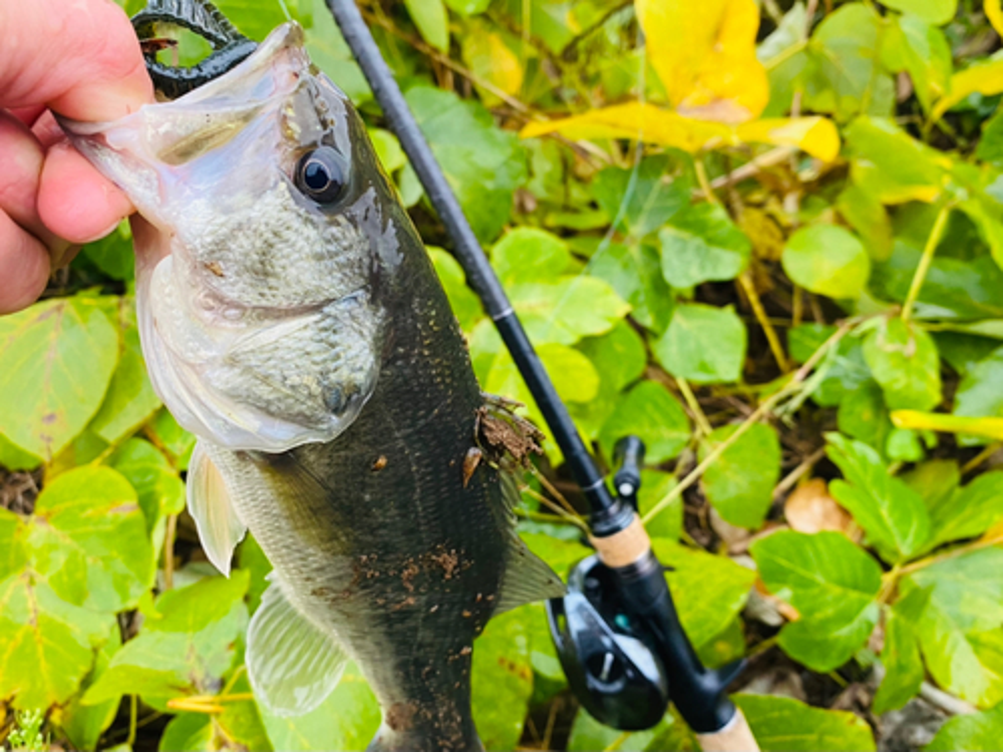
Input: How do the yellow leaf seen at (691, 131) and the baitcasting reel seen at (632, 638) compare in size? Which is bigger?
Options: the baitcasting reel | the yellow leaf
Output: the yellow leaf
Input: Tell me if the broad leaf seen at (93, 540) would slide into a 2.3 cm opening without touching the sides.
Options: No | Yes
Output: No
Input: Depth of the baitcasting reel seen at (632, 638) from the viewer?
Options: 59.0 cm | 14.5 cm | 29.2 cm | 7.2 cm
Output: 29.2 cm
